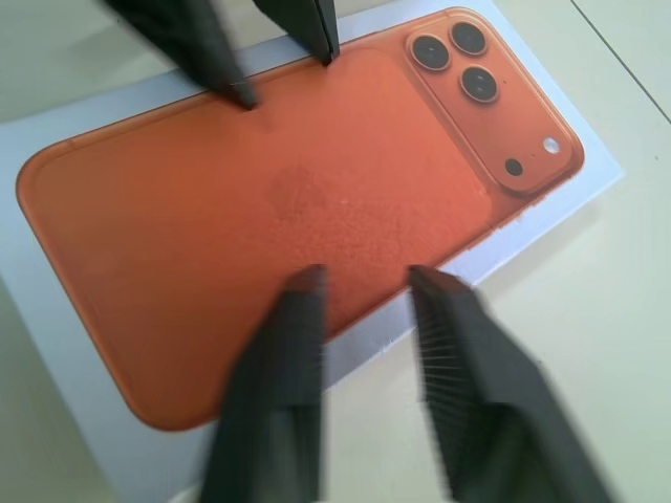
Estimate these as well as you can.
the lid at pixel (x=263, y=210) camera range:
11 centimetres.
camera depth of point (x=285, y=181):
11 centimetres.
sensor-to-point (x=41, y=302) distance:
9 centimetres.
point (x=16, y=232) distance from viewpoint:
9 centimetres.
